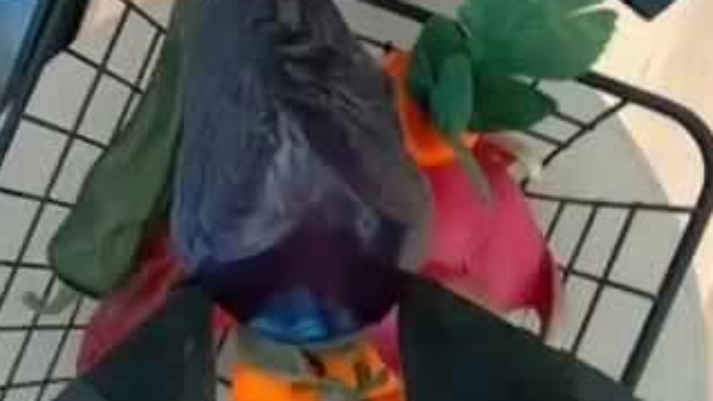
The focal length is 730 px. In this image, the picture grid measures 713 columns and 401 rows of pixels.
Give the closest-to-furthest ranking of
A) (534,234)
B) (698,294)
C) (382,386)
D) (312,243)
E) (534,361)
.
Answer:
(534,361), (312,243), (534,234), (382,386), (698,294)

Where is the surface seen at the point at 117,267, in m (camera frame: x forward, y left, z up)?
(0.273, 0.094, -0.026)

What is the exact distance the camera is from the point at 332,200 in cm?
10.2

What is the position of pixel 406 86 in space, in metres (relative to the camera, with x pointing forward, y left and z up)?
(0.217, -0.014, 0.034)

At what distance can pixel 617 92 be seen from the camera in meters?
0.233

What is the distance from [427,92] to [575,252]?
0.527 ft

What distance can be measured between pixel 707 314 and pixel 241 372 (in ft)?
0.691

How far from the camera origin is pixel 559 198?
35.1cm

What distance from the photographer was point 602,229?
14.02 inches

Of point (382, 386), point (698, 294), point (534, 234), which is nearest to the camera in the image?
point (534, 234)

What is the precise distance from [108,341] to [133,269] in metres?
0.038

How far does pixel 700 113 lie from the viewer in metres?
0.359

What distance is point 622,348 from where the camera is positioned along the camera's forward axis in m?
0.353

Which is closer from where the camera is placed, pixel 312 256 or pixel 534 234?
pixel 312 256

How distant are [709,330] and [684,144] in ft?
0.277

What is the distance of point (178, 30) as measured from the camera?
281mm

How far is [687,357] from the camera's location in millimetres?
352

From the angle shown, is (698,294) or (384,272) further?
(698,294)

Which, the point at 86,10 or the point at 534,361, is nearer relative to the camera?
the point at 534,361

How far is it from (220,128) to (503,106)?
0.120 m

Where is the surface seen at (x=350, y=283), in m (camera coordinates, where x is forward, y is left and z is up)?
(0.104, 0.001, -0.012)

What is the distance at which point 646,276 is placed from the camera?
13.95 inches

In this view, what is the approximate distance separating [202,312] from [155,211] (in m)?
0.202
